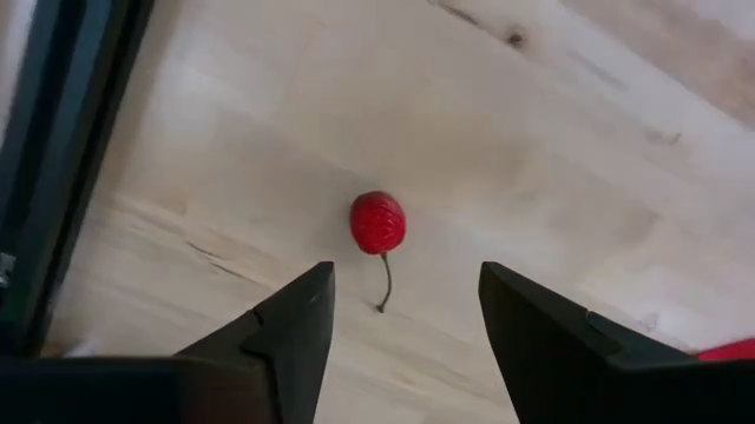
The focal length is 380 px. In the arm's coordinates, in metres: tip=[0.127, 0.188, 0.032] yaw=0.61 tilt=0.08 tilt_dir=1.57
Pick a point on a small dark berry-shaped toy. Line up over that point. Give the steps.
Small dark berry-shaped toy: at (379, 219)
Where the gripper would land: (403, 240)
Offset right in the picture ≈ -0.009 m
Offset up in the picture ≈ 0.009 m
Picture right, in the arm's axes = (cos(yaw), sin(yaw)) = (cos(0.61), sin(0.61)) = (0.820, 0.573)
Picture up, in the arm's axes = (-sin(yaw), cos(yaw)) = (-0.573, 0.820)
Move = offset right · picture right + offset up · picture up = -0.009 · (0.820, 0.573) + 0.009 · (-0.573, 0.820) = (-0.013, 0.002) m
New position = tip + move = (0.127, 0.188) + (-0.013, 0.002) = (0.114, 0.190) m
Distance to move = √((-0.013)² + 0.002²) = 0.013 m
Lined up before the move (within 0.02 m)? 0.013 < 0.02, so yes
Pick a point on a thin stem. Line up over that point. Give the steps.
Thin stem: at (381, 311)
Where the gripper would land: (403, 240)
Offset right in the picture ≈ -0.007 m
Offset up in the picture ≈ -0.040 m
Picture right, in the arm's axes = (cos(yaw), sin(yaw)) = (cos(0.61), sin(0.61)) = (0.820, 0.573)
Picture up, in the arm's axes = (-sin(yaw), cos(yaw)) = (-0.573, 0.820)
Move = offset right · picture right + offset up · picture up = -0.007 · (0.820, 0.573) + (-0.040) · (-0.573, 0.820) = (0.017, -0.037) m
New position = tip + move = (0.127, 0.188) + (0.017, -0.037) = (0.144, 0.151) m
Distance to move = √(0.017² + (-0.037)²) = 0.041 m
Lined up before the move (within 0.02 m)? 0.041 ≥ 0.02, so no
